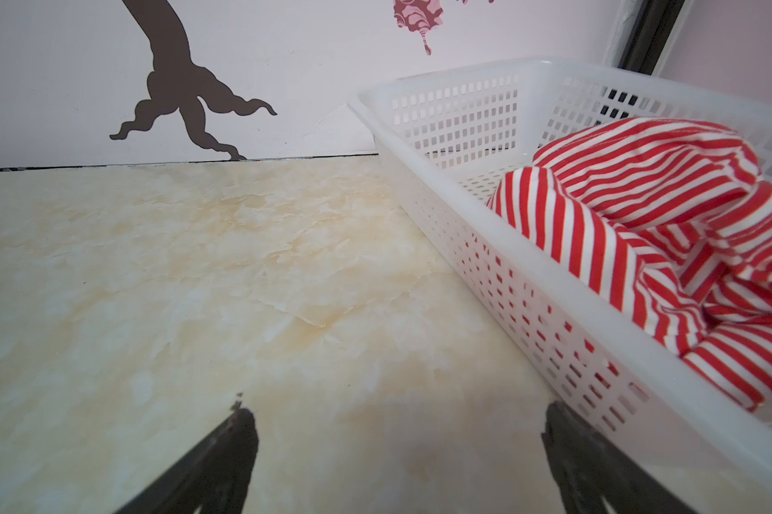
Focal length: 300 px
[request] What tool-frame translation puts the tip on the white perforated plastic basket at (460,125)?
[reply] Head 0.072 metres to the right, 0.056 metres up and 0.303 metres forward.
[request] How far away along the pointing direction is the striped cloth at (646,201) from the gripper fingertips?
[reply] Still 0.115 metres.
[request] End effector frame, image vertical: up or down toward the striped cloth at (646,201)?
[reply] Go up.
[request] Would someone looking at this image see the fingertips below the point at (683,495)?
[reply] No.
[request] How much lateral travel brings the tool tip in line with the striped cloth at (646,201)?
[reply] That's 0.155 metres to the right.
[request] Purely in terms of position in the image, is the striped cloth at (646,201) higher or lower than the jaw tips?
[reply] The striped cloth at (646,201) is higher in the image.
